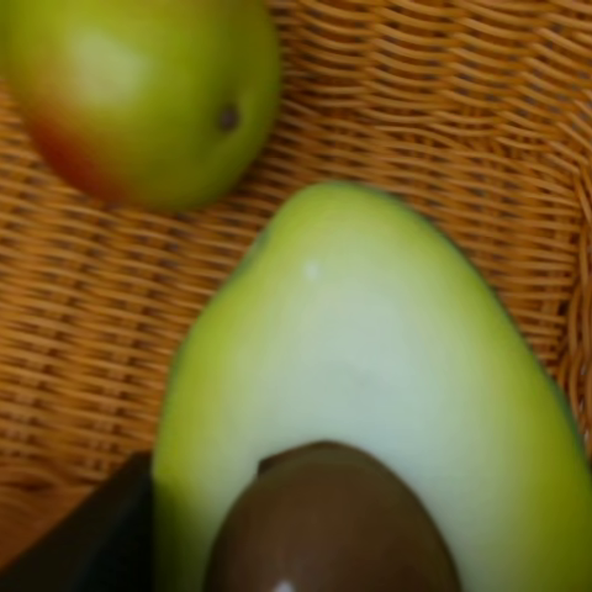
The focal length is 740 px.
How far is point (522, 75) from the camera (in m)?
0.22
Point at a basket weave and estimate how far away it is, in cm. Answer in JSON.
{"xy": [41, 334], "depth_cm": 21.7}
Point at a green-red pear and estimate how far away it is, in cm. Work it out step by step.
Location: (139, 93)
Edges: (19, 106), (278, 106)
Size in pixels = 278 − 19 = 259 px
Actual size ≈ 6.2 cm
Depth = focal length × actual size / size in pixels = 740 × 6.2 / 259 = 17.7 cm
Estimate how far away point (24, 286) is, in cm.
22.0
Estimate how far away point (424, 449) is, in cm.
9.0
